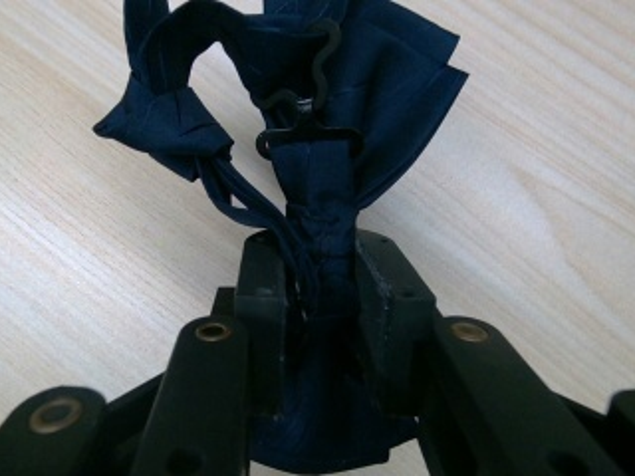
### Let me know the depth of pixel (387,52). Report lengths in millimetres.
That's 92 millimeters.

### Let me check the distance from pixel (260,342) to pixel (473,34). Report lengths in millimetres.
Looks like 146 millimeters.

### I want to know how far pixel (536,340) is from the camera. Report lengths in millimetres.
Roughly 159 millimeters.

